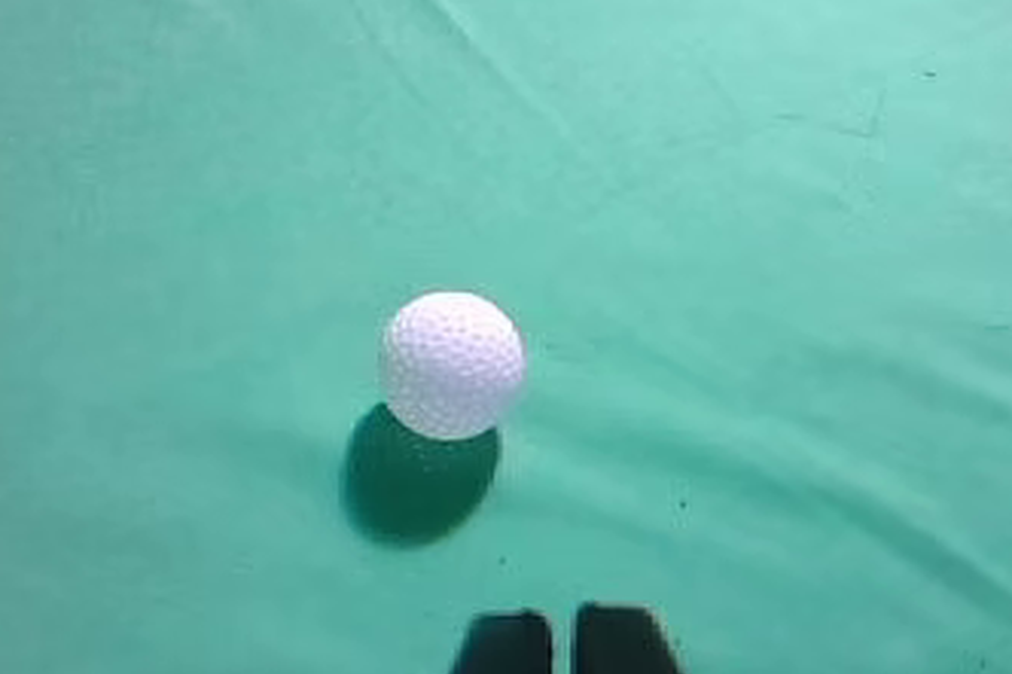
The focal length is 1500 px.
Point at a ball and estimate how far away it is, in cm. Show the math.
Location: (455, 352)
Edge pixels: (454, 294), (454, 440)
Span in the image = 440 − 294 = 146 px
True span ≈ 3.9 cm
Distance = focal length × true span ÷ span in the image = 1500 × 3.9 ÷ 146 = 40.1 cm
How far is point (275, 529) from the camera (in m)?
0.390
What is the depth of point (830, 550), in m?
0.399
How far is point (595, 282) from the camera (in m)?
0.453
